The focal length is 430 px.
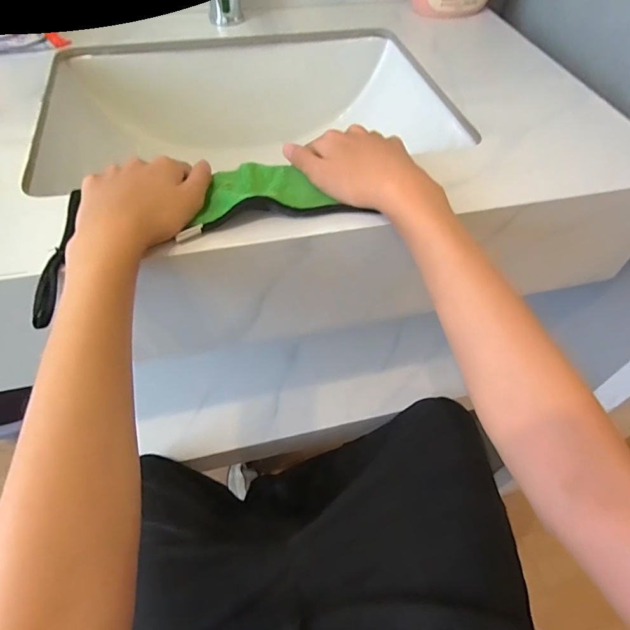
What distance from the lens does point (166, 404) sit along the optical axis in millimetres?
694

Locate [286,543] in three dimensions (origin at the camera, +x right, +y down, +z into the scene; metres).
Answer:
(-0.034, 0.266, 0.502)

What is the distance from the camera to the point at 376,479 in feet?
1.89

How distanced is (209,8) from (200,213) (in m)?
0.43

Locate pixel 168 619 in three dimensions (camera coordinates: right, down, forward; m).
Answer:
(-0.152, 0.317, 0.450)

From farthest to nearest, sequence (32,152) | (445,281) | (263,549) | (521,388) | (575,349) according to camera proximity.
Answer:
(575,349) → (263,549) → (32,152) → (445,281) → (521,388)

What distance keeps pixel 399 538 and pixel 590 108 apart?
537mm

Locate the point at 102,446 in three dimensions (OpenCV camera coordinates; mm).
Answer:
(-119, 73, 241)

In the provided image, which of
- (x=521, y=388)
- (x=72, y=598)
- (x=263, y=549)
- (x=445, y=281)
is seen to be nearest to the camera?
(x=72, y=598)

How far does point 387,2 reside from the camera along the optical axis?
0.65 metres

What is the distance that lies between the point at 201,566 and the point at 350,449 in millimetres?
367

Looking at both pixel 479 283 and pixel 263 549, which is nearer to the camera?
pixel 479 283

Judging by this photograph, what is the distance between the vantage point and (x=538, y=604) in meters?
0.48

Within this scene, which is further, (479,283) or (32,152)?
(32,152)

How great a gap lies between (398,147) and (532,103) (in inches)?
8.06

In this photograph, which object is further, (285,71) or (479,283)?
(285,71)

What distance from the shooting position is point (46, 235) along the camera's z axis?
0.33 m

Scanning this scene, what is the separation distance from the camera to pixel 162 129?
0.62 m

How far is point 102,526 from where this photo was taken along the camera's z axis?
0.23m

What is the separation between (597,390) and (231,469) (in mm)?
721

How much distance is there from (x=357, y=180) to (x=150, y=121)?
1.363ft

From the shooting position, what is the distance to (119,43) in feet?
1.89

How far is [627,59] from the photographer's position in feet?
1.79
